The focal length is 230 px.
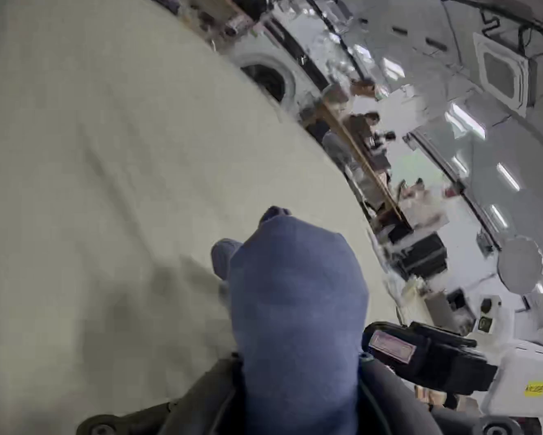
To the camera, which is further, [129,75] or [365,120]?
[365,120]

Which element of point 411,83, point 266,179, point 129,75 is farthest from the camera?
point 411,83

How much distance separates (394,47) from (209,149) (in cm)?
907.2

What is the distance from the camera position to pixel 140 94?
24.5cm

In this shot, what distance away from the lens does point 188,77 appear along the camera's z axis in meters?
0.386

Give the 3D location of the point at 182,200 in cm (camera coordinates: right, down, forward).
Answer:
(-8.8, -1.7, 22.0)

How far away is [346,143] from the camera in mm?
1609

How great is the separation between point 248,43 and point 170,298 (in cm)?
133.4

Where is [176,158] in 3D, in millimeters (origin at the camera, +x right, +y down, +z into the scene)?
(-107, -67, 246)

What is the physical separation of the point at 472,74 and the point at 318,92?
6729mm

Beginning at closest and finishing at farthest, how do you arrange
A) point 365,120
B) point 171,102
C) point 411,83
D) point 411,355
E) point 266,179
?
point 411,355
point 171,102
point 266,179
point 365,120
point 411,83

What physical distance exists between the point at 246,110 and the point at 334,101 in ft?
5.021

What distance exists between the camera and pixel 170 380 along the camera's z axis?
116 millimetres

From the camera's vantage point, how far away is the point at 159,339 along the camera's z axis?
0.427 feet

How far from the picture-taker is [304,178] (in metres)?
0.607

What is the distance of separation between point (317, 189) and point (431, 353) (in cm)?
54.2

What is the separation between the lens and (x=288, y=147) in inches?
26.22

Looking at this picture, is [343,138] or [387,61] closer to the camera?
[343,138]

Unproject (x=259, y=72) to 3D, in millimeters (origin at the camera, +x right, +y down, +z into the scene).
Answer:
(-91, -849, 1204)

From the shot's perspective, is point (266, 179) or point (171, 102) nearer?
point (171, 102)

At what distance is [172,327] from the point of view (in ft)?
0.466

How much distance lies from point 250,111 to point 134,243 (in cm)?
50.5

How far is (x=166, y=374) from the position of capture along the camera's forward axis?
0.117 m
